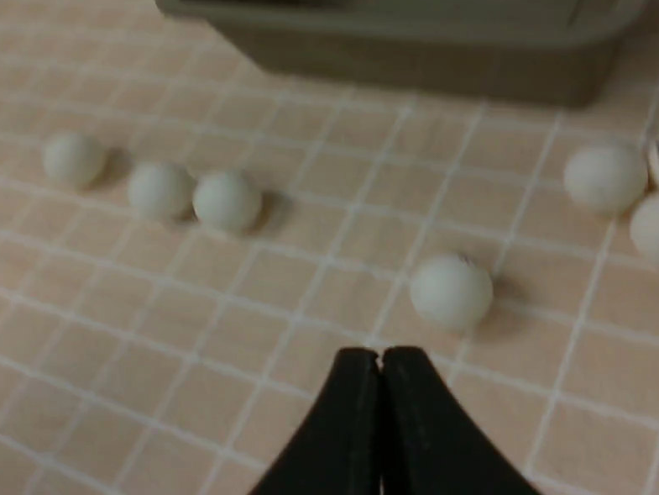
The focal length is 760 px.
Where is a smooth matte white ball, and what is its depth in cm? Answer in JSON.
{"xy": [75, 153], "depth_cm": 51.2}
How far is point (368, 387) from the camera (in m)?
0.100
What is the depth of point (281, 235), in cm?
45.7
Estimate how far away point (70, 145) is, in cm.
51.5
